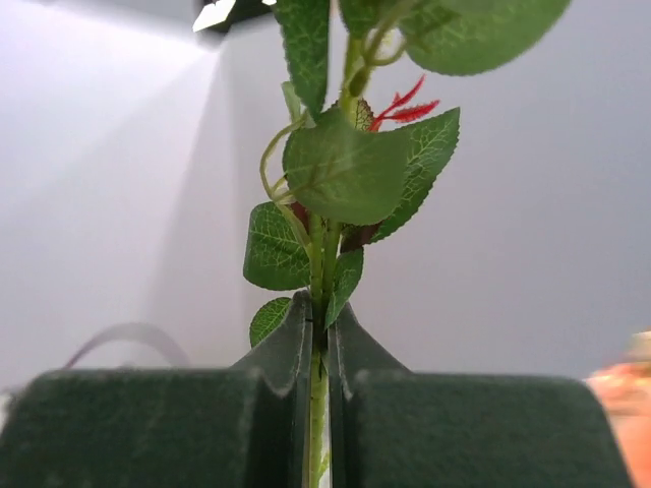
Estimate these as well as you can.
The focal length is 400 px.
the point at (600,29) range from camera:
54 cm
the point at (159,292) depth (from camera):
87 cm
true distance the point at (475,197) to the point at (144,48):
71 cm
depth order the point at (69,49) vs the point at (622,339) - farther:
the point at (69,49)
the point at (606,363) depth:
61 cm
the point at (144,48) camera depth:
81 cm
